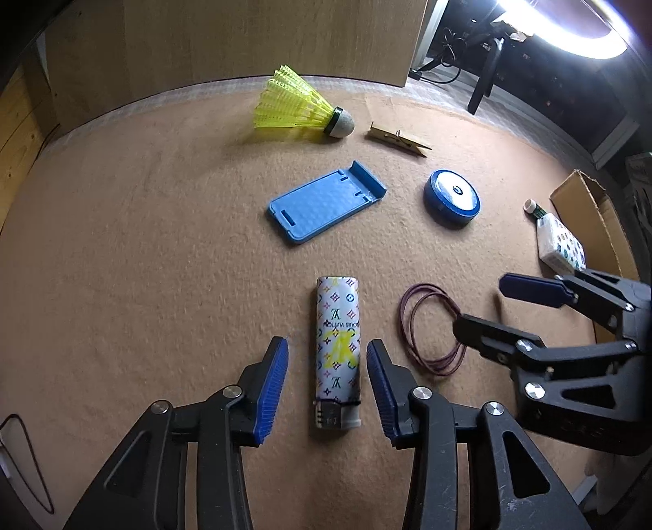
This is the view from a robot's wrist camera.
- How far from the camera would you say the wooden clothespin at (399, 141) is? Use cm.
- Around 19.8 centimetres.
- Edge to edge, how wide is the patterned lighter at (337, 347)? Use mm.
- Around 23 millimetres.
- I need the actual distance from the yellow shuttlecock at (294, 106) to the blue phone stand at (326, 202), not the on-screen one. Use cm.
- Around 8.6 centimetres.
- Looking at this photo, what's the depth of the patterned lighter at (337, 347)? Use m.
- Around 0.124 metres.
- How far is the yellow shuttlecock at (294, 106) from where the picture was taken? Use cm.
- Around 16.1 centimetres.
